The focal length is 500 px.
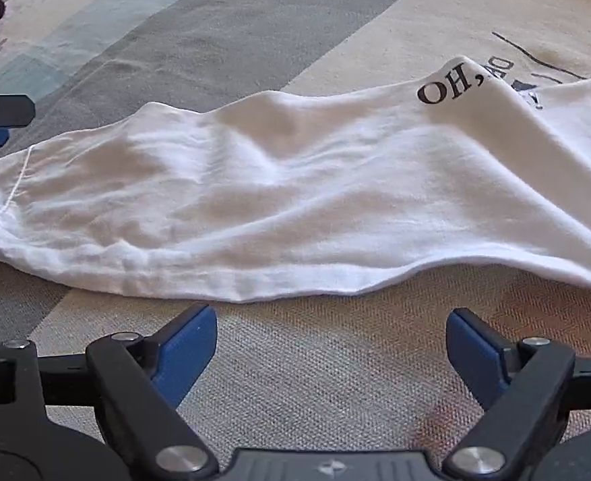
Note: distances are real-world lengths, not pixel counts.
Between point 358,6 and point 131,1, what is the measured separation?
0.979 ft

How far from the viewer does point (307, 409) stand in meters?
0.167

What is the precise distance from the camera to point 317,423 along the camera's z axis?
16.3 cm

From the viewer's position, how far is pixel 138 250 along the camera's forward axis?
23.2 cm

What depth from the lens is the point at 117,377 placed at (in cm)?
8.0

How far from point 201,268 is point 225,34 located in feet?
0.774

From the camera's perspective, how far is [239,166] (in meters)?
0.253

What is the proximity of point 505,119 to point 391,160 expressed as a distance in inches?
2.35

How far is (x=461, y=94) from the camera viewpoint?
0.242 meters

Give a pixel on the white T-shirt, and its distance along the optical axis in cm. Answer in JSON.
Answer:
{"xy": [349, 193], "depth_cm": 22.5}

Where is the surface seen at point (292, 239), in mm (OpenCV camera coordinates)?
(-1, -1, 217)

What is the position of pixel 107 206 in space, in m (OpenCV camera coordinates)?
(-0.101, -0.017, 0.255)

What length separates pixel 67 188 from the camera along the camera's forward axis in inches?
11.07

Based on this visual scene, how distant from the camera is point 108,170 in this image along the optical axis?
0.898 feet

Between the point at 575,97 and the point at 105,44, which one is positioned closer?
the point at 575,97

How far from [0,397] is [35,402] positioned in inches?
0.59

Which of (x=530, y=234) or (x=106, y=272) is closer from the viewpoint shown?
(x=530, y=234)

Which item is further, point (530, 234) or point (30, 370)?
point (530, 234)
